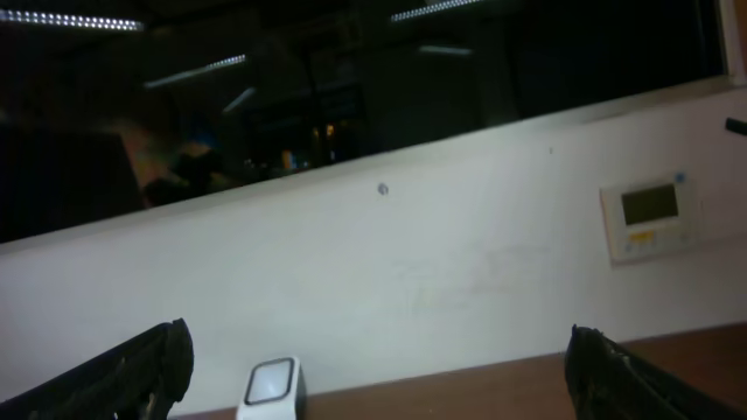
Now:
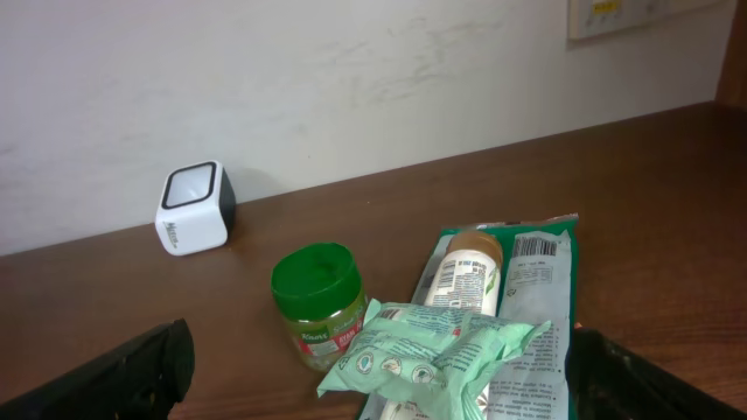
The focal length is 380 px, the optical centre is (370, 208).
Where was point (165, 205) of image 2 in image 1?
[246, 401]
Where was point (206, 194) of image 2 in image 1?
[283, 392]
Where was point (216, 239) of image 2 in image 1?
out of view
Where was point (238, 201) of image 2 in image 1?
[309, 392]
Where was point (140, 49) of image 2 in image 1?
[249, 261]
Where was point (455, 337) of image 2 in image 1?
out of view
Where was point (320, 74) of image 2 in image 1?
[390, 284]
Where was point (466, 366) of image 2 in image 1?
out of view
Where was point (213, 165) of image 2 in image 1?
[291, 361]
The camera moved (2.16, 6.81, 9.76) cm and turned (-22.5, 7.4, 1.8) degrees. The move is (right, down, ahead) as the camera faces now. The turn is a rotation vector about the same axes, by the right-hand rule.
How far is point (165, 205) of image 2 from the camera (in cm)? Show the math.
In image 1: (246, 401)
Lens distortion: small
Corrected for the turn = (246, 401) rotated by (22.5, -7.4, -1.8) degrees = (210, 246)
Disparity in x = 210 - 165 = 45 px
Pixels from centre = 210 - 370 = -160 px
Depth = (focal length × move right - pixels from centre × move ahead) / disparity = (380 × 2.16 - (-160) × 9.76) / 45 = (820.8 - (-1561.6)) / 45 = 2382.4 / 45 = 52.9 cm
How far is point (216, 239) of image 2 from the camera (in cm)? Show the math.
In image 1: out of view, so can't triangulate
Depth ≈ 51.9 cm
